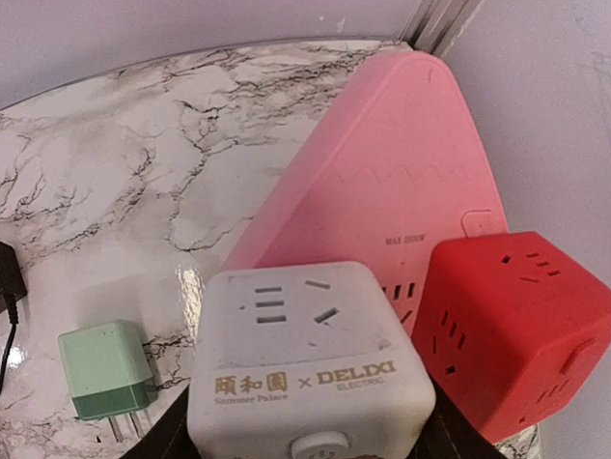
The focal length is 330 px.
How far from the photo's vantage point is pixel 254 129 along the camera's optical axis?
0.663 feet

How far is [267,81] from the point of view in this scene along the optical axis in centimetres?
21.5

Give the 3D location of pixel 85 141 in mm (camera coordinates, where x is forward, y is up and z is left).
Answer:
(180, 57, 144)

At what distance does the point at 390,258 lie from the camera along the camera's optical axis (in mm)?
110

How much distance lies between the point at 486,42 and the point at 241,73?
0.647 feet

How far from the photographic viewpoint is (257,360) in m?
0.068

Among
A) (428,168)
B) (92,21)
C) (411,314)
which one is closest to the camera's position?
(428,168)

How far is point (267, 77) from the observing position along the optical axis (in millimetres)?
216

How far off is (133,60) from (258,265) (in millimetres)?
206

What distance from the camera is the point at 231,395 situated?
0.200 ft

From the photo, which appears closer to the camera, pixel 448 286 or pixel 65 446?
pixel 448 286

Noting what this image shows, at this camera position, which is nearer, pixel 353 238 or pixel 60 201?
pixel 353 238

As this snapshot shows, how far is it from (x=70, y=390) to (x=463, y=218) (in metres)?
0.188

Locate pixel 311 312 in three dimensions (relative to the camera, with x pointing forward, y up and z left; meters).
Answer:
(0.081, -0.020, -0.001)

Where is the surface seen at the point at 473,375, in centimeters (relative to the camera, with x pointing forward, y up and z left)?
(8.6, -4.4, -5.1)

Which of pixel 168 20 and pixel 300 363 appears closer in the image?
pixel 300 363

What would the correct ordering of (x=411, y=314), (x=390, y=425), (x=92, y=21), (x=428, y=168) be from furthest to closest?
1. (x=92, y=21)
2. (x=411, y=314)
3. (x=428, y=168)
4. (x=390, y=425)

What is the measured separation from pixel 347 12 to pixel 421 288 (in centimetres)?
22.3

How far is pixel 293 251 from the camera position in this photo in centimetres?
10.4

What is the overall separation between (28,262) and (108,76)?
14.1 centimetres

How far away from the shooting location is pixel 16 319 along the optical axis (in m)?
0.133

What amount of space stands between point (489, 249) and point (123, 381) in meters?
0.163

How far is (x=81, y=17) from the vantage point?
15.7 centimetres
